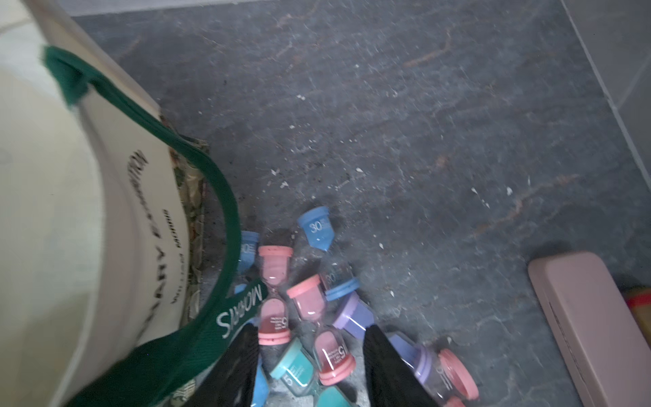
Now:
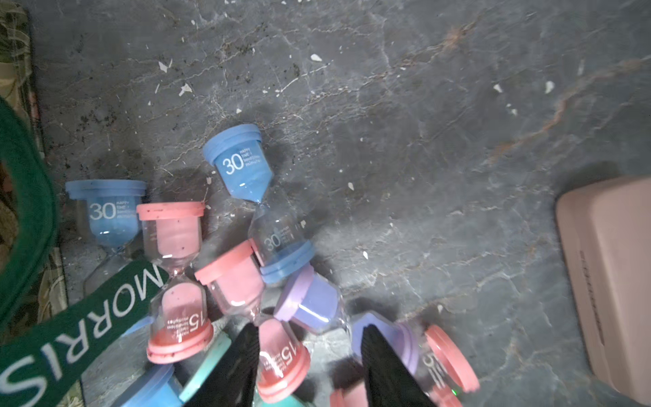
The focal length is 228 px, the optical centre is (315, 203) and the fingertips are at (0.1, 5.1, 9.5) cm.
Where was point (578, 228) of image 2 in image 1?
[543, 285]
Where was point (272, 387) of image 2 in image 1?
[326, 374]
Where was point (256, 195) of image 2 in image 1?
[325, 246]
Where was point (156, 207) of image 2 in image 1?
[273, 247]
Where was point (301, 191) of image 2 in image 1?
[349, 247]
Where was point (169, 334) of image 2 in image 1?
[271, 326]
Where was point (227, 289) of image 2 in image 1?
[303, 303]
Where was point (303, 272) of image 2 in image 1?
[352, 297]
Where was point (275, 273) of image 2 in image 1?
[334, 294]
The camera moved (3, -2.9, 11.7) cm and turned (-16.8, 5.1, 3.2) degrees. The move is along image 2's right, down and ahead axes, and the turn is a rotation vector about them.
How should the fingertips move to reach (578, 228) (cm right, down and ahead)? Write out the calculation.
In image 1: (543, 285)
Lens distortion: small
Without the rotation = (543, 285) rotated by (16.8, -5.1, -3.2) degrees = (498, 201)
Disparity in x = 498 - 578 = -80 px
Pixels from centre = 498 - 315 = 183 px
Depth = (focal length · move right - pixels from centre · move ahead) / disparity = (228 · 3 - 183 · 11.7) / (-80) = (684 - 2141.1) / (-80) = -1457.1 / (-80) = 18.2 cm
Right of the camera = (x - centre x) · depth / focal length = (578 - 315) · 18.2 / 228 = 21.0 cm
Down from the camera = (y - centre y) · depth / focal length = (228 - 203) · 18.2 / 228 = 2.0 cm
From the fingertips = (right, down, depth) - fingertips = (21.0, 2.0, 18.2) - (0.1, 5.1, 9.5) = (20.9, -3.1, 8.7) cm
Between the fingers? no
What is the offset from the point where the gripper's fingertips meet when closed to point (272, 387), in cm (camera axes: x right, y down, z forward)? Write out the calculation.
In image 1: (326, 374)
Lens distortion: small
Without the rotation = (326, 374) rotated by (16.8, -5.1, -3.2) degrees = (312, 286)
Disparity in y = 286 - 387 = -101 px
Pixels from centre = 286 - 203 = 83 px
Depth = (focal length · move down - pixels from centre · move ahead) / disparity = (228 · (-2.9) - 83 · 11.7) / (-101) = (-661.2 - 971.1) / (-101) = -1632.3 / (-101) = 16.2 cm
Right of the camera ≈ -3.0 cm
Down from the camera ≈ 12.2 cm
From the fingertips = (right, down, depth) - fingertips = (-3.0, 12.2, 16.2) - (0.1, 5.1, 9.5) = (-3.1, 7.1, 6.7) cm
Between the fingers? no
